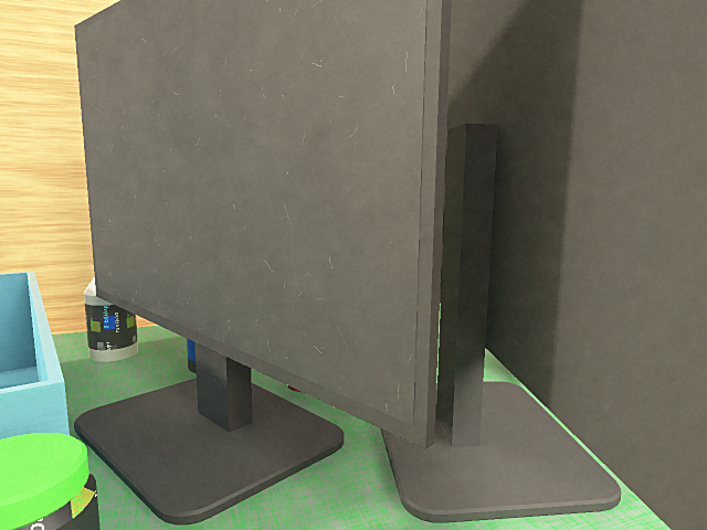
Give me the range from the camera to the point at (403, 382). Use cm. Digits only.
28.9
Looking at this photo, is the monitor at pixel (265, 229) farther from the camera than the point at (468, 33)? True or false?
false
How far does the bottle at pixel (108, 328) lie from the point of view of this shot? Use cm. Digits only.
65.6
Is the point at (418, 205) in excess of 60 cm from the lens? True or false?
false
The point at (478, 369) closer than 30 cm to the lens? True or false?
false
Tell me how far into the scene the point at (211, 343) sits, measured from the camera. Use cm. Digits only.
44.5
